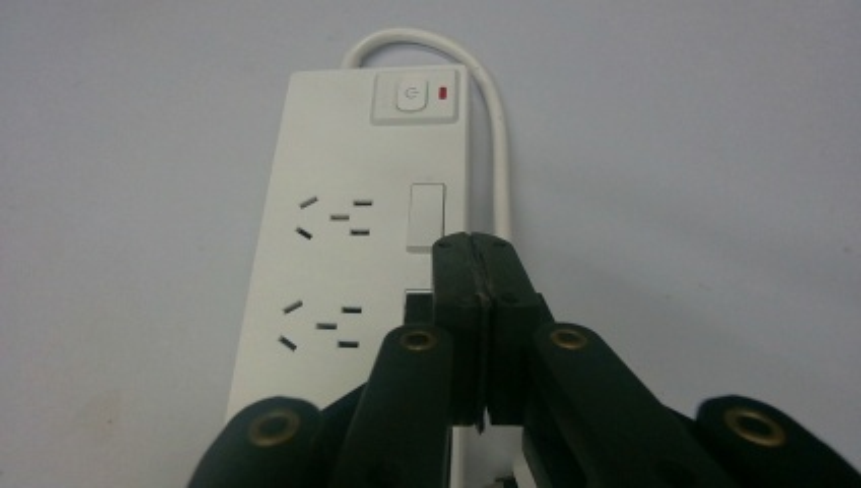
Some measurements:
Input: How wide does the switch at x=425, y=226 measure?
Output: 1.4 cm wide.
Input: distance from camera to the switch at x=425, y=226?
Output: Depth: 17.2 cm.
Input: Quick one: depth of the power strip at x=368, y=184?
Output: 18.2 cm or so.
